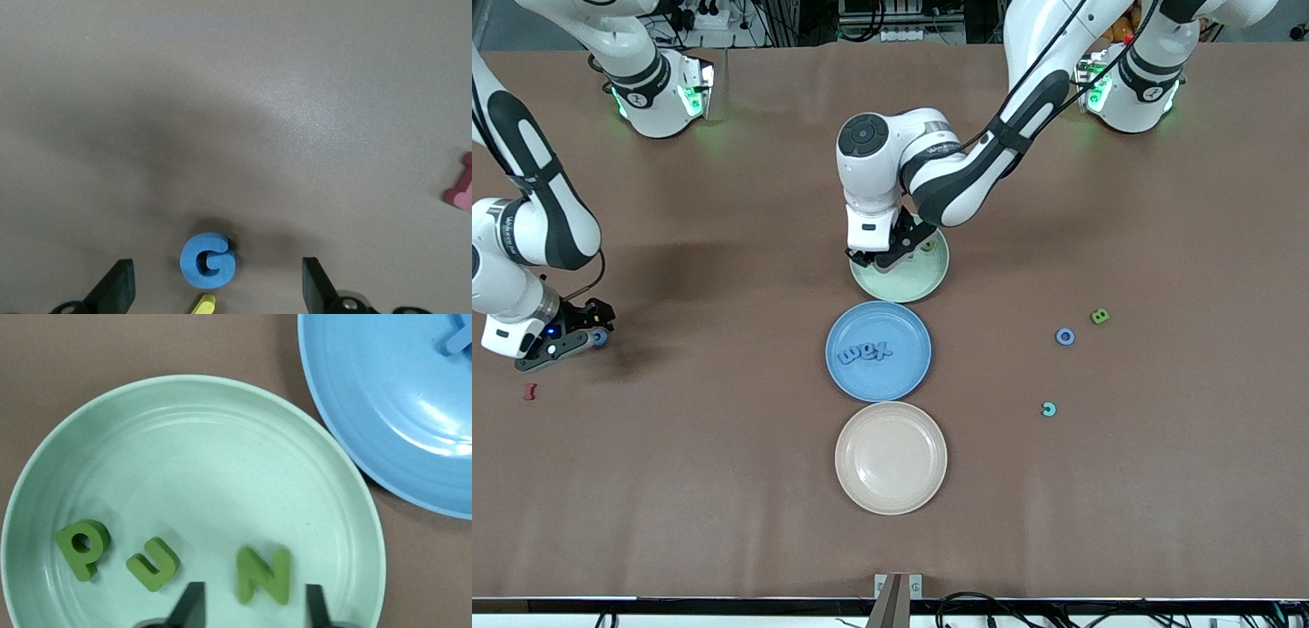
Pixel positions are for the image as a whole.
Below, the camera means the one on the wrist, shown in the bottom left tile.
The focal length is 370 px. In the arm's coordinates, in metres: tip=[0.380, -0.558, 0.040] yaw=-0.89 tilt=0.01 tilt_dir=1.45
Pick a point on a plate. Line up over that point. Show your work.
Plate: pixel (29, 490)
Going straight down, the gripper lands at: (258, 586)
Offset right in the picture ≈ -0.117 m
Offset up in the picture ≈ 0.055 m
Picture right, in the arm's axes = (cos(yaw), sin(yaw)) = (cos(-0.89), sin(-0.89)) = (0.629, -0.777)
Picture up, in the arm's axes = (-sin(yaw), cos(yaw)) = (0.777, 0.629)
Move = offset right × picture right + offset up × picture up = -0.117 × (0.629, -0.777) + 0.055 × (0.777, 0.629) = (-0.031, 0.126) m
New position = tip + move = (0.380, -0.558) + (-0.031, 0.126) = (0.349, -0.432) m
Length of the move = √((-0.031)² + 0.126²) = 0.130 m
Lined up before the move (within 0.02 m)? 0.130 ≥ 0.02, so no
